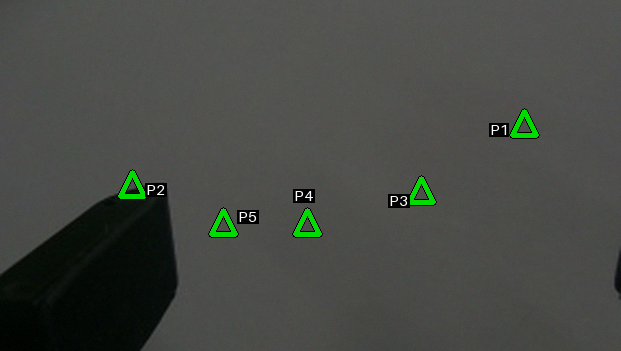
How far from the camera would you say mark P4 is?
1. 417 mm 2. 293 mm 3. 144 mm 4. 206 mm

4.

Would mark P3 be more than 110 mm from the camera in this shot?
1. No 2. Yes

2.

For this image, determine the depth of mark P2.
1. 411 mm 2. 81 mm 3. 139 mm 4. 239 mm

4.

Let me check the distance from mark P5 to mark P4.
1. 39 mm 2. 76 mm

1.

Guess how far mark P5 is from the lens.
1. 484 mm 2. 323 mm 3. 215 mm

3.

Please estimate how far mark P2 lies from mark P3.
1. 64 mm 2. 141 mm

2.

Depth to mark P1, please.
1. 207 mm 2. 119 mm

1.

